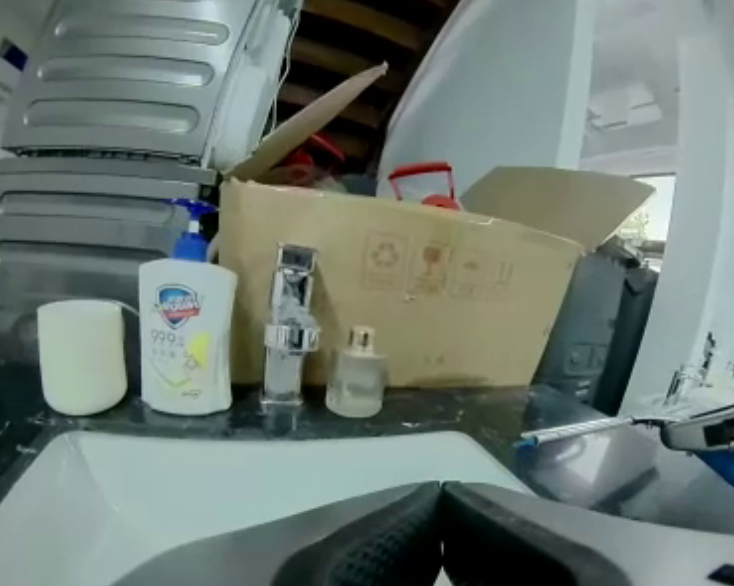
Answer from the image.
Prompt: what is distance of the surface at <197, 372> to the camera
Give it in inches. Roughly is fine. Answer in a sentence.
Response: Looking through the camera, the surface at <197, 372> is about 11 inches away.

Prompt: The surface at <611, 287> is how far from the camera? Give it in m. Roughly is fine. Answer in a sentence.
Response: In this image, the depth of the surface at <611, 287> is roughly 1.01 meters.

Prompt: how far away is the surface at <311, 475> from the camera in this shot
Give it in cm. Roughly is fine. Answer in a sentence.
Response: The estimated depth of the surface at <311, 475> from the camera is 23 centimeters.

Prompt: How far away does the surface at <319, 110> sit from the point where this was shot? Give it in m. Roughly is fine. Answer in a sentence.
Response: The distance from the camera to the surface at <319, 110> is 0.37 meters.

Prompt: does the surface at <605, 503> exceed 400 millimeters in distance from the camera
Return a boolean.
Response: false

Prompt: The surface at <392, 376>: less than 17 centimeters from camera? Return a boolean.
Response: false

